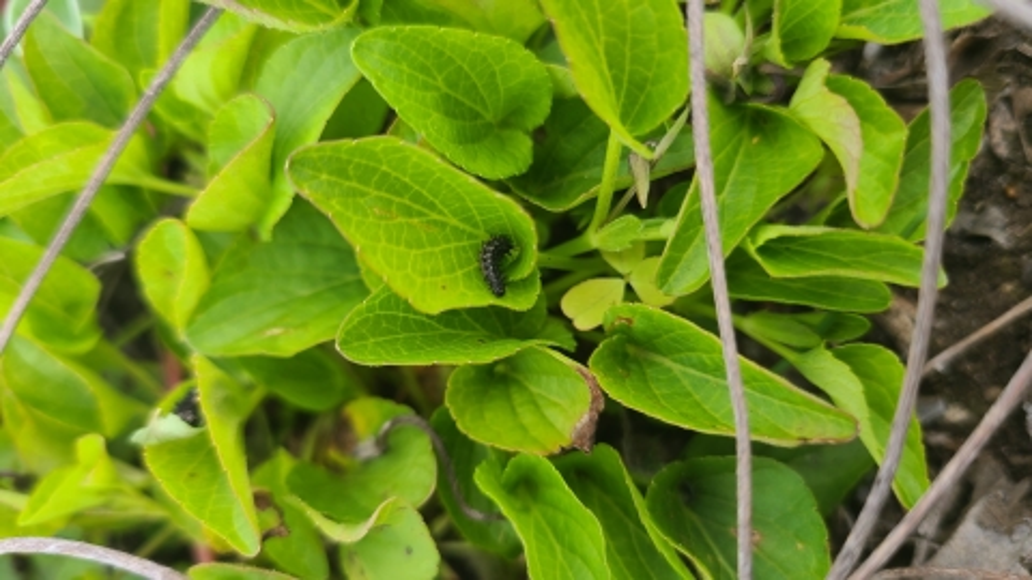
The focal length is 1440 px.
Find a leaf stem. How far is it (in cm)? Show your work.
Location: (607, 183)
Edge pixels: (592, 235), (615, 132)
Size in pixels = sqrt((615 - 592)^2 + (235 - 132)^2) = 106 px
Actual size ≈ 1.3 cm
Distance from the camera = focal length * actual size / size in pixels = 1440 * 1.3 / 106 = 17.7 cm
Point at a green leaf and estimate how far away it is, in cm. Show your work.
Location: (699, 383)
Edge pixels: (603, 342), (848, 439)
Size in pixels = sqrt((848 - 603)^2 + (439 - 342)^2) = 264 px
Actual size ≈ 3.2 cm
Distance from the camera = focal length * actual size / size in pixels = 1440 * 3.2 / 264 = 17.5 cm
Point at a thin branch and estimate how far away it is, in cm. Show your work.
Location: (443, 460)
Edge pixels: (394, 417), (491, 520)
Size in pixels = sqrt((491 - 394)^2 + (520 - 417)^2) = 141 px
Actual size ≈ 1.9 cm
Distance from the camera = focal length * actual size / size in pixels = 1440 * 1.9 / 141 = 19.4 cm
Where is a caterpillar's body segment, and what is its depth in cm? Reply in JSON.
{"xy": [493, 263], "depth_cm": 17.5}
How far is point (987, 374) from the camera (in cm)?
19.8
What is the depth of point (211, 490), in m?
0.18
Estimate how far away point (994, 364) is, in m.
0.20
